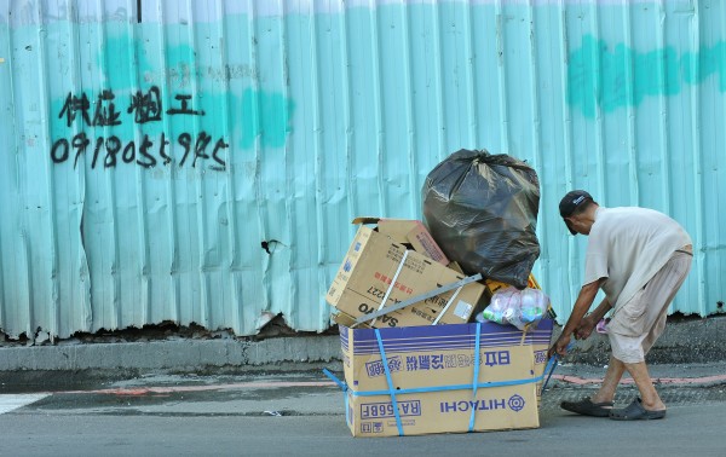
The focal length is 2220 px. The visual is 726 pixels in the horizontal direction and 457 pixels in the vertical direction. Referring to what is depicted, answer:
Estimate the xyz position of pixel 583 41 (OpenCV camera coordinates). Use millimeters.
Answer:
(1847, -1564, 18609)

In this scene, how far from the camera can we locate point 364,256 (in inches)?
520

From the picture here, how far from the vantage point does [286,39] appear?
1842 cm

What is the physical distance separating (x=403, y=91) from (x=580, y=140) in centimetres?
154

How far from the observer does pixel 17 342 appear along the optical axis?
61.4 feet

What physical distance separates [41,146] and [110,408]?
9.64 ft

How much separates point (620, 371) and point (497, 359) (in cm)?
146

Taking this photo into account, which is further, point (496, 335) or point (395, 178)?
point (395, 178)

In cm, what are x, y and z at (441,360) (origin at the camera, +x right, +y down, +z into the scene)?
(46, 78, 1317)

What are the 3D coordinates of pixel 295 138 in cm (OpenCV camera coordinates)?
(-56, -75, 1850)

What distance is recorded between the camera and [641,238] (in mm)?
13852

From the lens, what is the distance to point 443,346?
13.2m

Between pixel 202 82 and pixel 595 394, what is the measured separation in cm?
514

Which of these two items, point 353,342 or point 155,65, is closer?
point 353,342

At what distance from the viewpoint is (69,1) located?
18.4m

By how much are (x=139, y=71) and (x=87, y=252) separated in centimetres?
155

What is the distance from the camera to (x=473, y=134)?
60.8 feet

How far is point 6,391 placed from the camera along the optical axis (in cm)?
1792

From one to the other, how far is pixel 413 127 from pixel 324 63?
907 mm

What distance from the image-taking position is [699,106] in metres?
18.7

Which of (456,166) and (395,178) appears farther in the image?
(395,178)
